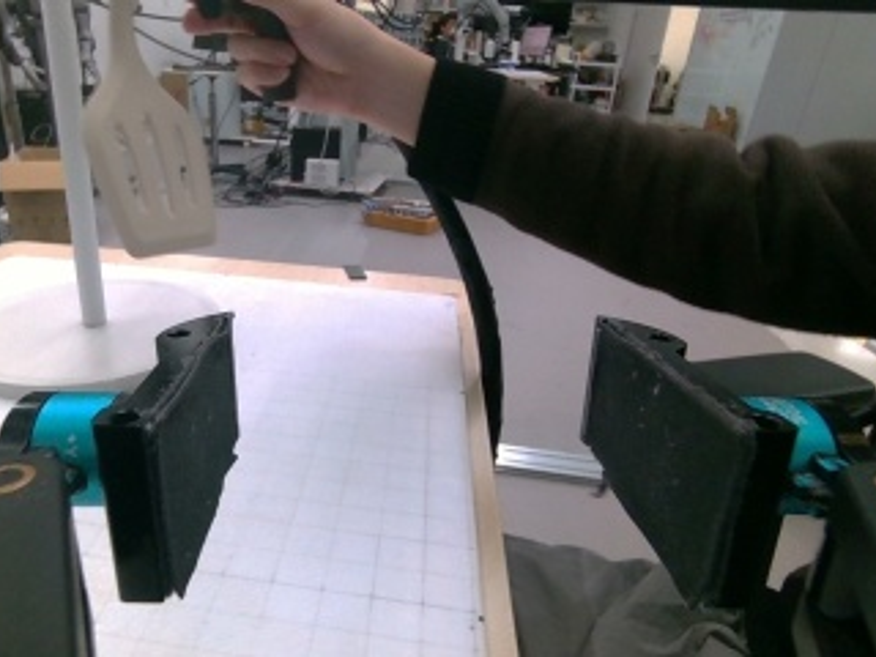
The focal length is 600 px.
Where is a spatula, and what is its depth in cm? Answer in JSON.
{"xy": [140, 130], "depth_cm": 32.5}
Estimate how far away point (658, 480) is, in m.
0.08
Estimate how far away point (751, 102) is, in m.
4.85
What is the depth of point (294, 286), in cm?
62.9
